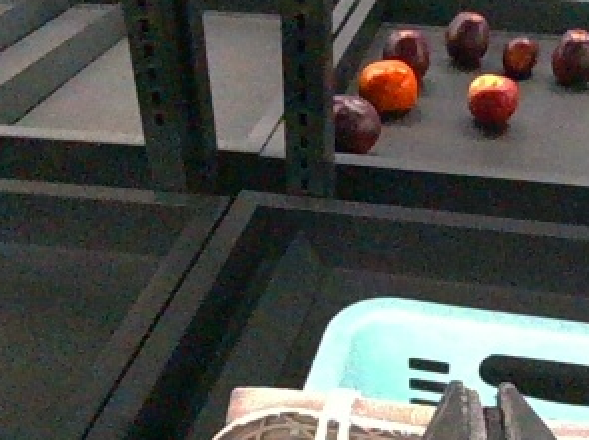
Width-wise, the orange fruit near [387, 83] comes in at nine centimetres.
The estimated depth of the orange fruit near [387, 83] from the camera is one hundred twenty centimetres.
